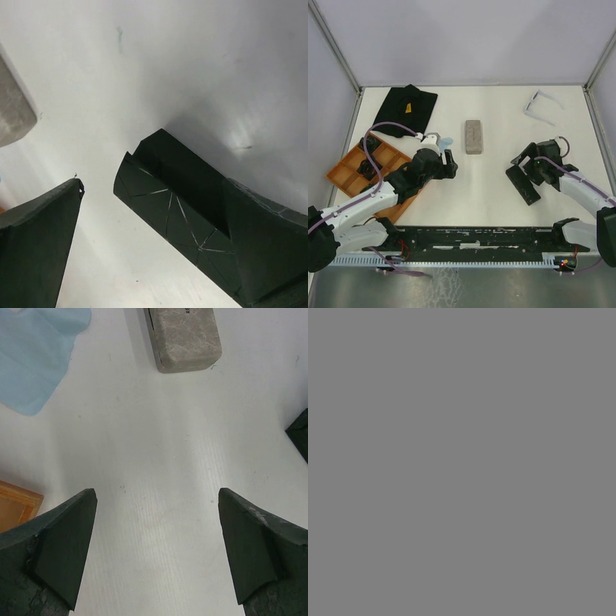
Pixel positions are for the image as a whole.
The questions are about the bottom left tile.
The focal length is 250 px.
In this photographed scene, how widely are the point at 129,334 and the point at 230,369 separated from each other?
128 millimetres

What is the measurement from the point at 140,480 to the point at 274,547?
0.631 feet

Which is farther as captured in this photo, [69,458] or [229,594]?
[229,594]

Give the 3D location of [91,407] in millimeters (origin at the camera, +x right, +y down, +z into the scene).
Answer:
(-62, -55, 251)

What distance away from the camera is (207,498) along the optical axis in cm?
28.3

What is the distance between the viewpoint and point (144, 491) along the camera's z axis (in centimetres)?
26.2

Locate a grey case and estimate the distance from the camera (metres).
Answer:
[185, 336], 0.249 metres

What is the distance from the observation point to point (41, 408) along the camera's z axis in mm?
237

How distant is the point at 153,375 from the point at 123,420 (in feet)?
0.201

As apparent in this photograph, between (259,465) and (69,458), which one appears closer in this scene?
(69,458)

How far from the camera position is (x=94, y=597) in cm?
24.1

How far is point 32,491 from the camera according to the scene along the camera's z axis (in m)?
0.231

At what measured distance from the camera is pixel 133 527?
10.09 inches

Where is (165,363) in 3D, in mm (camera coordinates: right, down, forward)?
(12, -100, 255)

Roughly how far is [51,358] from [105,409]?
68 mm

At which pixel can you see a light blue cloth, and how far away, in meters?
(21,353), 0.225 meters

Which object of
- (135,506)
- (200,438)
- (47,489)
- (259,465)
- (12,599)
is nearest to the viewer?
(12,599)

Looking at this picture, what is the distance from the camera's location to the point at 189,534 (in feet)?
0.900

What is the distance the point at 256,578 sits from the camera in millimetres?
90
